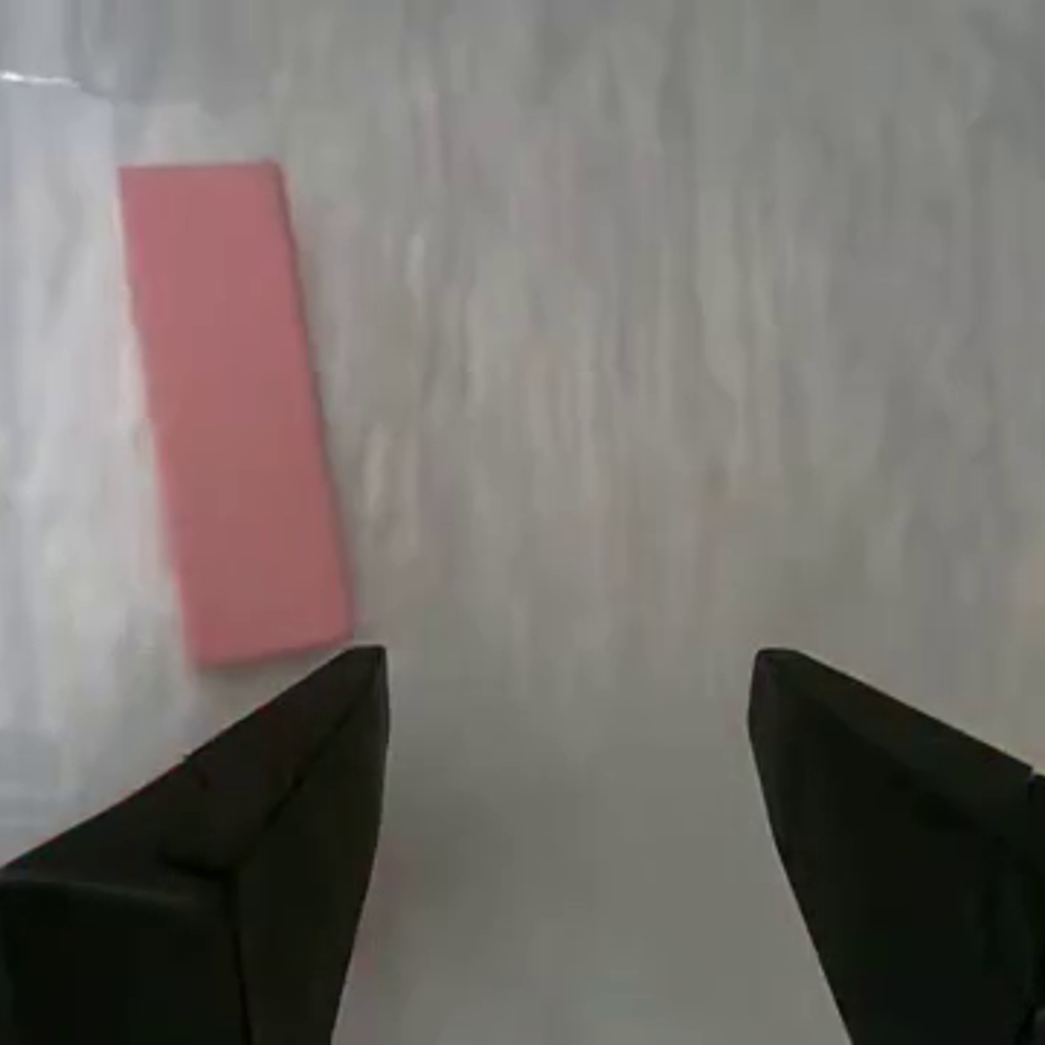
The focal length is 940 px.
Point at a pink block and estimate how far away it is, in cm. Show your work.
Location: (251, 506)
Edges: (196, 167), (272, 654)
Size in pixels = √((272 − 196)² + (654 − 167)²) = 493 px
Actual size ≈ 7.5 cm
Distance = focal length × actual size / size in pixels = 940 × 7.5 / 493 = 14.3 cm
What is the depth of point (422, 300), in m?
0.164
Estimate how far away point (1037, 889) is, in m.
0.057
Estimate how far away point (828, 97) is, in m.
0.193
